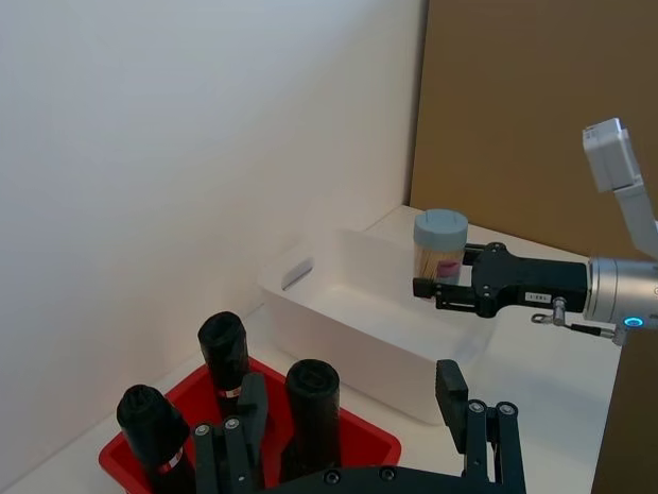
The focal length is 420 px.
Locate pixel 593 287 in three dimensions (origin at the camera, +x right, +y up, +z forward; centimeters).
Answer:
(21.9, -3.3, 34.1)

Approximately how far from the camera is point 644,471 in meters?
0.942

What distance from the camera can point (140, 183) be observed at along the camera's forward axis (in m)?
0.459

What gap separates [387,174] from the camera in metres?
0.921

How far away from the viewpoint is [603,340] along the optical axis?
2.029ft

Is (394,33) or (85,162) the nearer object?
(85,162)

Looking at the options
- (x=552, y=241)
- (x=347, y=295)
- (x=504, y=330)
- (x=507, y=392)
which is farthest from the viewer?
(x=552, y=241)

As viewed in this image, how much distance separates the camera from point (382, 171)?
898 mm

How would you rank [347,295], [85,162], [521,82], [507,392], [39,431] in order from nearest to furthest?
[85,162]
[39,431]
[507,392]
[347,295]
[521,82]

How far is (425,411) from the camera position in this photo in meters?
0.479

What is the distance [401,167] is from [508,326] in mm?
453

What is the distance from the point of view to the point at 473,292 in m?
0.382

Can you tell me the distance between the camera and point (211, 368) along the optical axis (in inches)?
16.04

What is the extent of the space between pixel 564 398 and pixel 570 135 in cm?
47.6

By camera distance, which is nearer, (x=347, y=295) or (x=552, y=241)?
(x=347, y=295)

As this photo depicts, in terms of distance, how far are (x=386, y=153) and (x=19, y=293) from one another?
0.689 metres

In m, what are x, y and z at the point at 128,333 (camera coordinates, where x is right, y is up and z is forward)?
(-0.240, -0.103, 0.504)

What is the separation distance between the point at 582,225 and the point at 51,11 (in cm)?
86.6

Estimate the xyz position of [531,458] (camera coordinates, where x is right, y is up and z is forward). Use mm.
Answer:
(227, -237, 464)

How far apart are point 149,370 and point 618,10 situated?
0.878 meters

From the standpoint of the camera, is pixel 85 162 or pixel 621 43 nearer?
pixel 85 162

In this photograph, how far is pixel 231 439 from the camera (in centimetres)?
14.8

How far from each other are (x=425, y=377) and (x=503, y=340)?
0.776 ft
